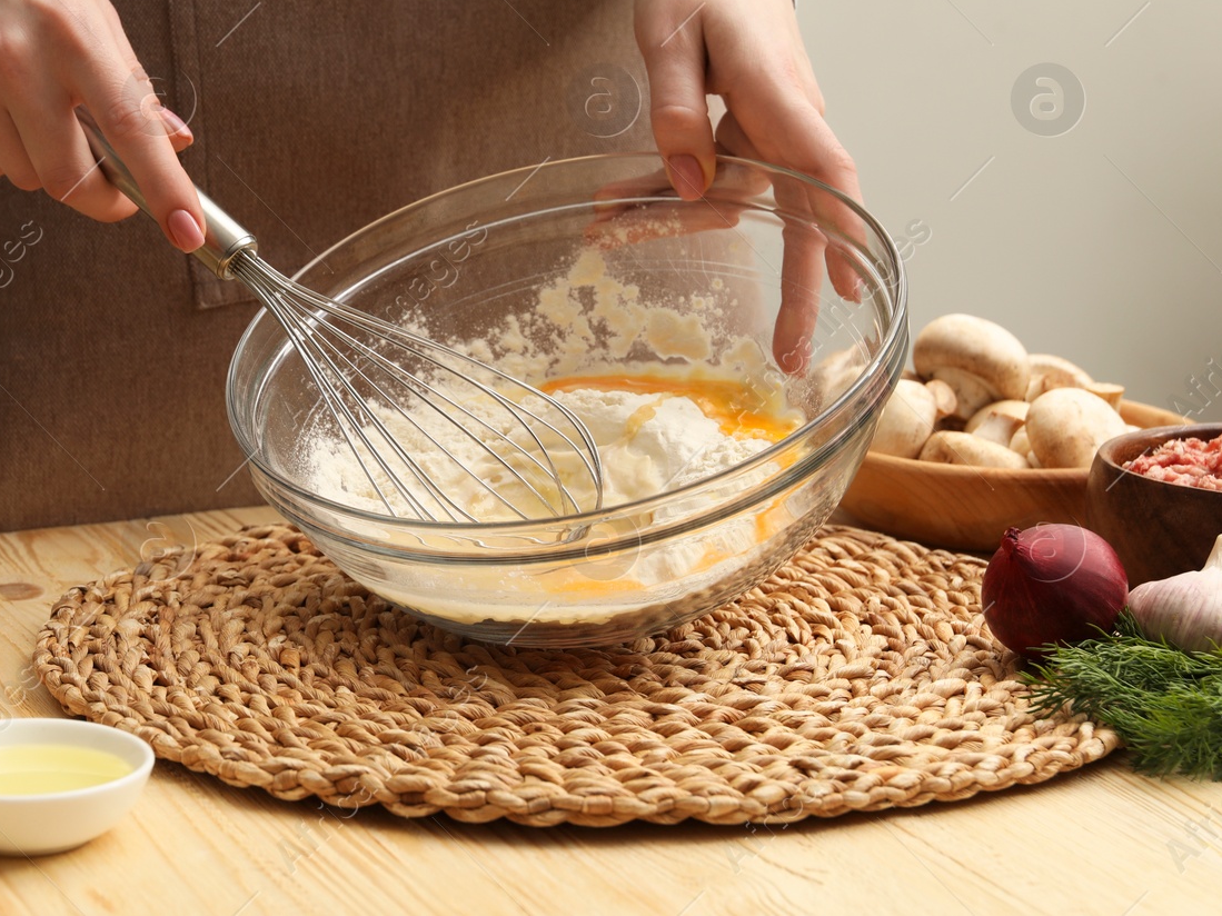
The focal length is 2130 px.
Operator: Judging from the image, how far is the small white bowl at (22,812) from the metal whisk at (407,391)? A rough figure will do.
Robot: ~28 cm
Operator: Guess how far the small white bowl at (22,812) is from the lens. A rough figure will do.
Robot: ~63 cm
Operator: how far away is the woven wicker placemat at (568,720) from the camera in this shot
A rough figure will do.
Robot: ~70 cm
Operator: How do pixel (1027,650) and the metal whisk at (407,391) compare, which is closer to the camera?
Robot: pixel (1027,650)
